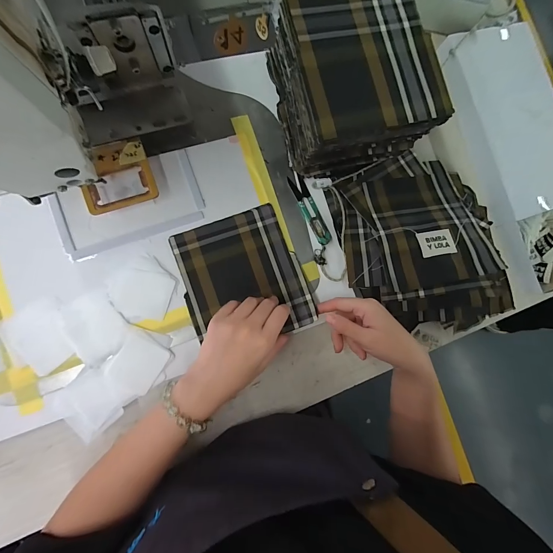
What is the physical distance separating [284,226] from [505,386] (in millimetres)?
1854

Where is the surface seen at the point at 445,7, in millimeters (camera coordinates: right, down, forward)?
(268, -429, 412)

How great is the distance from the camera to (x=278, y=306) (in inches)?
12.64

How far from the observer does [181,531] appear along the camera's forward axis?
0.723ft

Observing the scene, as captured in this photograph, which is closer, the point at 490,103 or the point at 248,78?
the point at 248,78

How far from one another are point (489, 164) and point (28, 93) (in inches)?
21.05

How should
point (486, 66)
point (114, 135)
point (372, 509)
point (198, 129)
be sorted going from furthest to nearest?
point (486, 66) > point (198, 129) > point (114, 135) > point (372, 509)

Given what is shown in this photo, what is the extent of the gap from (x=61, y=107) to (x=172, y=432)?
309 millimetres

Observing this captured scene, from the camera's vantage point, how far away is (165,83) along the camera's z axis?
0.333 metres

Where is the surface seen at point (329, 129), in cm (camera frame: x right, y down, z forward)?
(5.3, -14.6, 26.5)

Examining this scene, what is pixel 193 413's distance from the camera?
0.959 feet

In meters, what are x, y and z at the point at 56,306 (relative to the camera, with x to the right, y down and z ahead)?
(-0.261, 0.033, 0.342)

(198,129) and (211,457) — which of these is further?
(198,129)

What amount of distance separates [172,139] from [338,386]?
0.402 m

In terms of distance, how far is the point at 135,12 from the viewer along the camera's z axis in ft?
0.825

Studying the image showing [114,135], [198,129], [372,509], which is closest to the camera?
[372,509]

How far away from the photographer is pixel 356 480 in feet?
0.819

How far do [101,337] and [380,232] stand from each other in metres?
0.372

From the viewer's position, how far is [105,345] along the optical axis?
343 millimetres

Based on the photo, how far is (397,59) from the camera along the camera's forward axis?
27.7 cm

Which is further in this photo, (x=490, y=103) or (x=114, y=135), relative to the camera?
(x=490, y=103)

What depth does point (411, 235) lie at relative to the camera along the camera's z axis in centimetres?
36.4

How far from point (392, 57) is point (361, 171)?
0.139 meters
